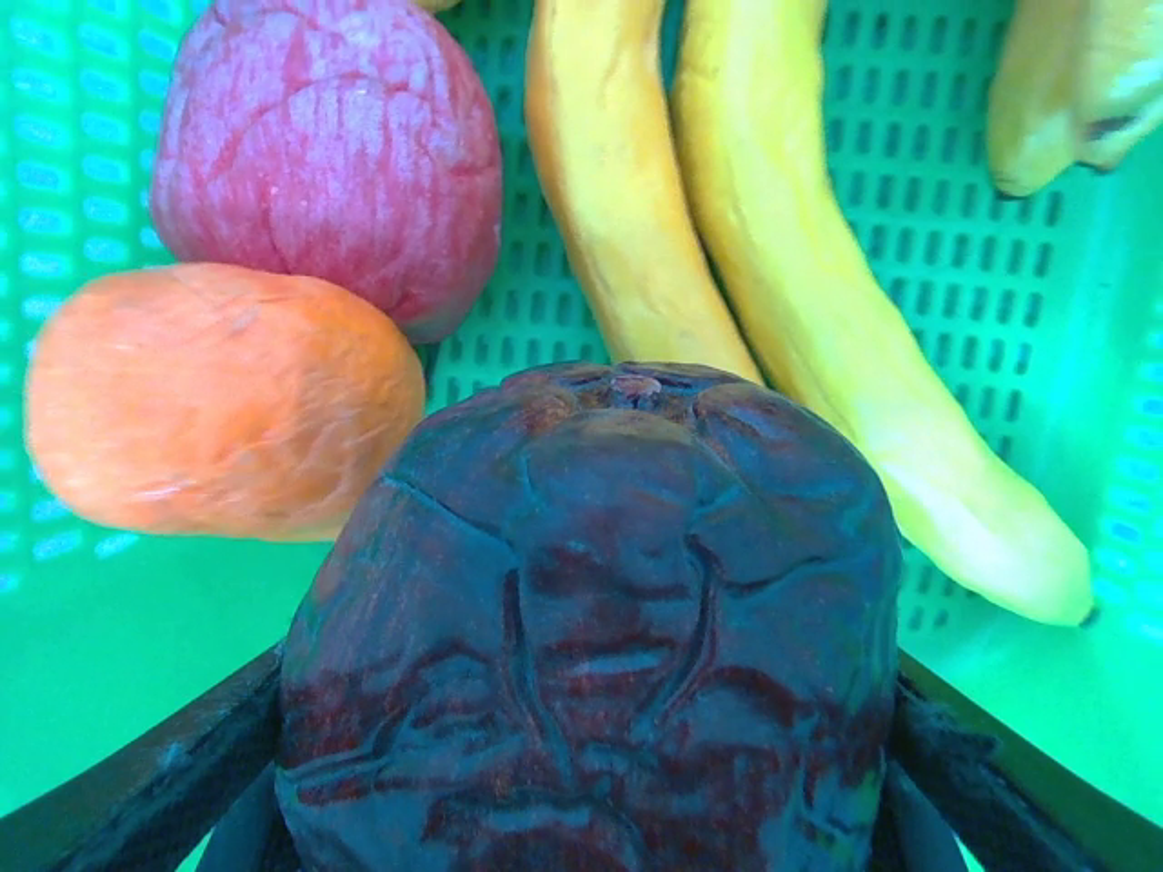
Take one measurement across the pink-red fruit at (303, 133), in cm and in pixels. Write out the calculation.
Real size ~ 5.9 cm
Edge pixels: (172, 87), (499, 202)
Size in pixels = sqrt((499 - 172)**2 + (202 - 87)**2) = 347 px
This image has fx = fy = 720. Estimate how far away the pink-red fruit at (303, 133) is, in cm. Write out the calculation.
Depth = focal length * real size / size in pixels = 720 * 5.9 / 347 = 12.2 cm
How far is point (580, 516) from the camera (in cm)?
6.9
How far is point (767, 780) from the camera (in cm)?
6.3
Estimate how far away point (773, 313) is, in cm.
14.5
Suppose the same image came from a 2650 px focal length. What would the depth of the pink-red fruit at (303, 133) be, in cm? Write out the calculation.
Depth = focal length * real size / size in pixels = 2650 * 5.9 / 347 = 45.1 cm
